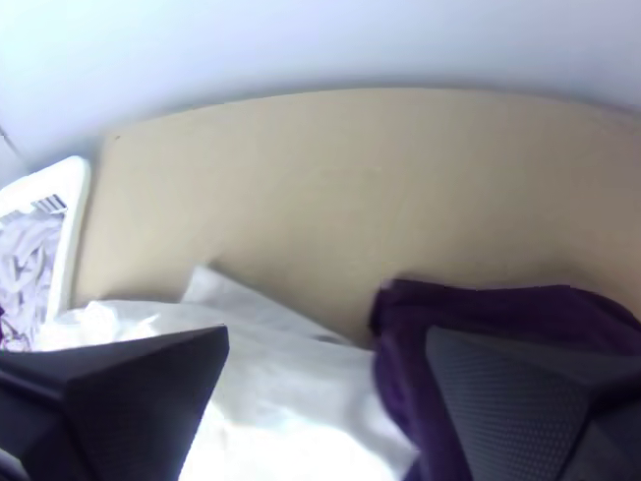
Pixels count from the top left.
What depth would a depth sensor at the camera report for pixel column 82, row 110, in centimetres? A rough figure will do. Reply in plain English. It's 49 cm away.
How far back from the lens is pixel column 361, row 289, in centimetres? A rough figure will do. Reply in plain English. 31 cm from the camera.
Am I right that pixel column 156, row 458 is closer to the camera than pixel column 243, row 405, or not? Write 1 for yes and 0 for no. 1
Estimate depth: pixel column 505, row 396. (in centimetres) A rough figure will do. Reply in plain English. 6 cm or so.
